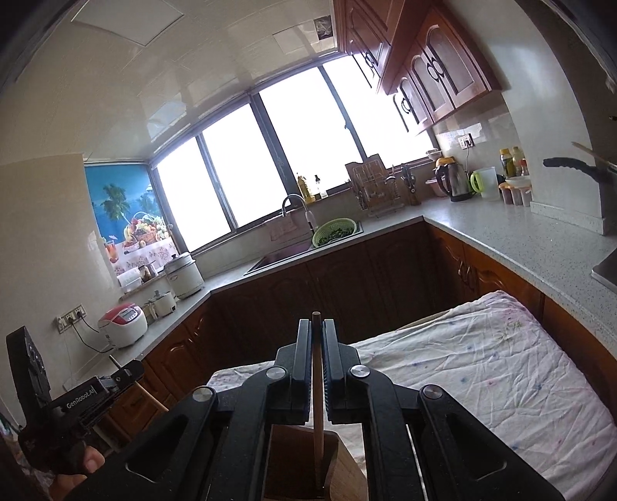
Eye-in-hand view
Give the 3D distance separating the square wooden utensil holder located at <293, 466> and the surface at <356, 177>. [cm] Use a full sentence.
The distance from the square wooden utensil holder located at <293, 466> to the surface at <356, 177> is 160.4 centimeters.
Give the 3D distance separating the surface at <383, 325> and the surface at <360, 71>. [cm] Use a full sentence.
The distance from the surface at <383, 325> to the surface at <360, 71> is 187.1 centimeters.
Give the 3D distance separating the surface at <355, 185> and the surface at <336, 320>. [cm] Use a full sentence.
The distance from the surface at <355, 185> to the surface at <336, 320> is 90.6 centimeters.
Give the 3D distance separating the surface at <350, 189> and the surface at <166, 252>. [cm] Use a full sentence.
The distance from the surface at <350, 189> to the surface at <166, 252> is 181.2 centimeters.
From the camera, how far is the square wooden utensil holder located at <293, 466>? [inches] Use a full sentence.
From where the picture was taken, the square wooden utensil holder located at <293, 466> is about 7.0 inches away.
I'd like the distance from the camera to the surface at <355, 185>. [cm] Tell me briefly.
The depth of the surface at <355, 185> is 154.4 centimeters.
